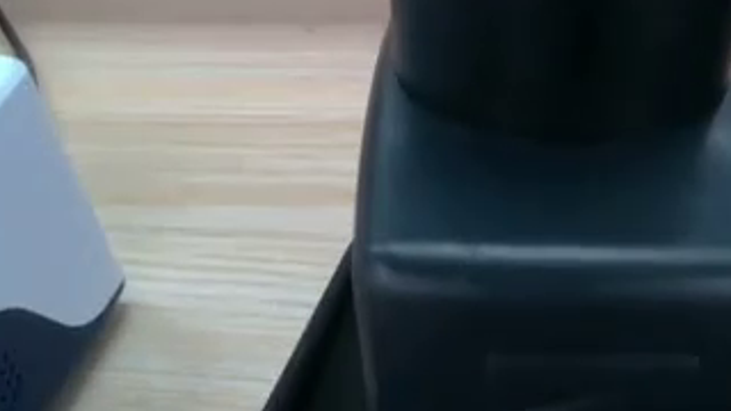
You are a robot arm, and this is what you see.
What distance is pixel column 149, row 188 from the camera at (centimetres)? 25.4 cm.
Using depth, how far is pixel column 302, row 163 from pixel column 357, row 21 (centimetres)? 11.8 cm.
Identify the one closer to the camera: pixel column 302, row 163 or pixel column 209, row 67. Pixel column 302, row 163.
Does the gap between the lens and pixel column 268, row 368 exceed 10 cm? Return a boolean. True
Tell me by how much pixel column 357, row 21 is farther from the camera than pixel column 631, row 85. Report lengths in centimetres. 29.2 cm.
depth of pixel column 170, row 245
Report lengths in centimetres. 22.8 cm.
